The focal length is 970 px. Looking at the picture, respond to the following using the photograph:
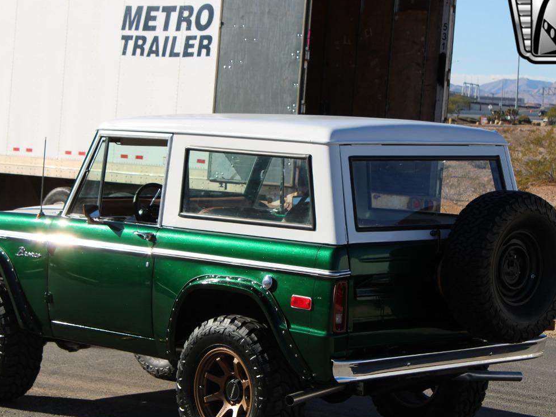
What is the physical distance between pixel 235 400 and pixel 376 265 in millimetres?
1059

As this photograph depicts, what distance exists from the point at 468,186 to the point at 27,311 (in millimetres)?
2918

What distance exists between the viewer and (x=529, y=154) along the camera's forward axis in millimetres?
33046

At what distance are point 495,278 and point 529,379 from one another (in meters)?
3.17

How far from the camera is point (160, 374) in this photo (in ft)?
24.1

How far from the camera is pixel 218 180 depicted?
5723 millimetres

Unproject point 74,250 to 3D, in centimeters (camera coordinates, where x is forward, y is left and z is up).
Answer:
(602, 127, -26)

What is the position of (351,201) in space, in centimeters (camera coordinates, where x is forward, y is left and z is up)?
(500, -38, 4)

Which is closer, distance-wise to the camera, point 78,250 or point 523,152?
point 78,250

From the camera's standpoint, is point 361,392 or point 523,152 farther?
point 523,152

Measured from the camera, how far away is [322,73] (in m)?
13.9

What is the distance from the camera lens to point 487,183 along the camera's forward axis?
5797mm

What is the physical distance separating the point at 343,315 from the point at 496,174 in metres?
1.57

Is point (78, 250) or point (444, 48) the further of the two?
point (444, 48)

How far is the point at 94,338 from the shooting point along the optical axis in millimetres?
5972

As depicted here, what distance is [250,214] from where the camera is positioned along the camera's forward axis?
17.5 feet

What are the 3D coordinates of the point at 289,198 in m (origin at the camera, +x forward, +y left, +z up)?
(5.14, -0.06, 0.05)

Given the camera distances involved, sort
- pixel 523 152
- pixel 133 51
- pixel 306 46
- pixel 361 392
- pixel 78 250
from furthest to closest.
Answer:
pixel 523 152 > pixel 133 51 > pixel 306 46 > pixel 78 250 > pixel 361 392

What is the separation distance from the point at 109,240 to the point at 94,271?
22 cm

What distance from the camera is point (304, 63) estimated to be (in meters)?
10.7

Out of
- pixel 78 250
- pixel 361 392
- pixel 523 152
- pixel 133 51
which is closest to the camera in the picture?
pixel 361 392

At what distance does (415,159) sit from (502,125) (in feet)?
198

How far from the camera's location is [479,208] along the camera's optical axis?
516 centimetres
